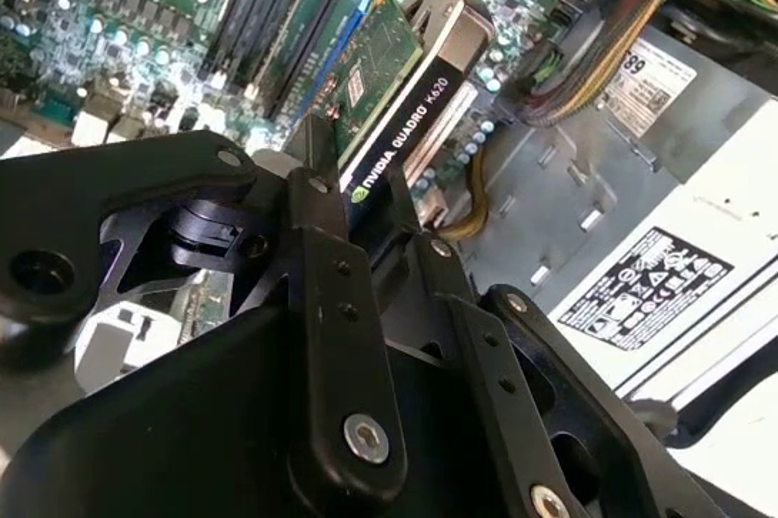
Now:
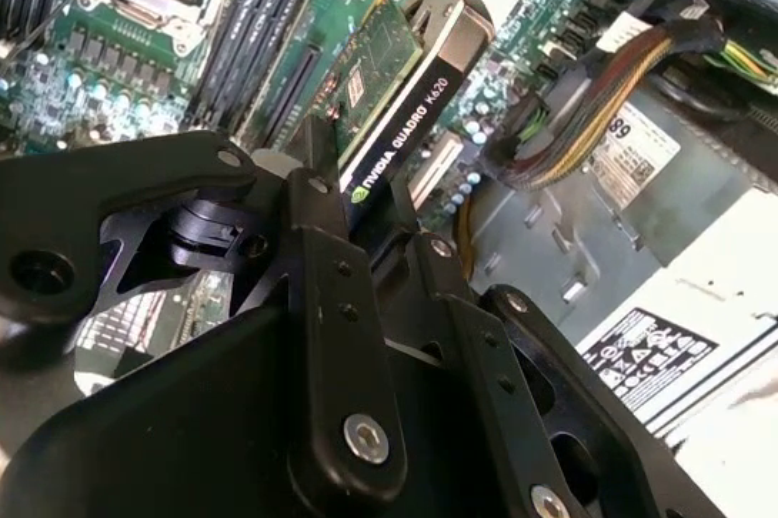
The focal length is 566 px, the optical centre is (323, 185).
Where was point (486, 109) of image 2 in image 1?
[500, 56]
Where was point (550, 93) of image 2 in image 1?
[564, 40]
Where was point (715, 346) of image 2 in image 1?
[731, 268]
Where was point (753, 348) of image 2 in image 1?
[766, 271]
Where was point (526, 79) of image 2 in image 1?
[539, 25]
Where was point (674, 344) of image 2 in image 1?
[690, 266]
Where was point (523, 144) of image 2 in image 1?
[538, 85]
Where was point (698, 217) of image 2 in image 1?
[716, 134]
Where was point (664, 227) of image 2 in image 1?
[682, 147]
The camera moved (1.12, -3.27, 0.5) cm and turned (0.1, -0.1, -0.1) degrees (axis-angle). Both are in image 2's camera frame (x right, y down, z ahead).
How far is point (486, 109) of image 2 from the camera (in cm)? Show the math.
In image 1: (500, 56)
Lens distortion: small
With the camera's turn undone = (500, 56) rotated by (-0.1, 0.1, 0.1) degrees = (501, 57)
Parallax in y = 57 - 109 = -52 px
Pixels from centre = 57 - 185 = -128 px
Depth = (focal length × move down - pixels from centre × move ahead) / parallax = (566 × (-3.27) - (-128) × 0.5) / (-52) = (-1850.82 - (-64)) / (-52) = -1786.82 / (-52) = 34.4 cm
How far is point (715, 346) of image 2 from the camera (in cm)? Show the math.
In image 1: (731, 268)
Lens distortion: small
With the camera's turn undone = (731, 268) rotated by (-0.1, 0.1, 0.1) degrees = (732, 270)
Parallax in y = 270 - 346 = -76 px
Pixels from centre = 270 - 185 = 85 px
Depth = (focal length × move down - pixels from centre × move ahead) / parallax = (566 × (-3.27) - 85 × 0.5) / (-76) = (-1850.82 - 42.5) / (-76) = -1893.32 / (-76) = 24.9 cm
